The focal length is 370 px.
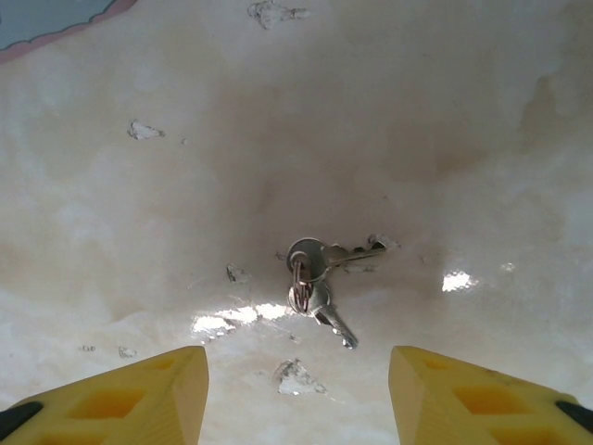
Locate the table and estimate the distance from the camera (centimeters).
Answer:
(111, 232), 12.4 centimeters

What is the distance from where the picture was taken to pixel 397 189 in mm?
106

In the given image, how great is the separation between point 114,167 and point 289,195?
58 mm

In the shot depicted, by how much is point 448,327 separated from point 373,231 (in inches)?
1.54

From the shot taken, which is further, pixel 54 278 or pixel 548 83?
pixel 54 278

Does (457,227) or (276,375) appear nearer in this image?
(457,227)

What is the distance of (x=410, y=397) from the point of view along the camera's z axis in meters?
0.078

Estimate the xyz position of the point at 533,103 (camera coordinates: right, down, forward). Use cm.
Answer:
(6.2, -3.2, 9.5)

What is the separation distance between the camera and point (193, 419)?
83 millimetres

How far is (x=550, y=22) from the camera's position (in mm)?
90

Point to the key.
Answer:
(310,257)

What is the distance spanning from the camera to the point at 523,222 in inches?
4.04

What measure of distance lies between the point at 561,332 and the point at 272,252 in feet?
0.298

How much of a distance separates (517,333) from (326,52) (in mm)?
101

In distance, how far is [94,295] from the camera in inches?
5.17

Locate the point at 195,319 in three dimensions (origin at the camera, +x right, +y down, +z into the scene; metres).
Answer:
(-0.036, 0.032, 0.127)

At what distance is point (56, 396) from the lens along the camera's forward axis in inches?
2.63

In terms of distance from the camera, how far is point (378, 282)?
0.373 ft
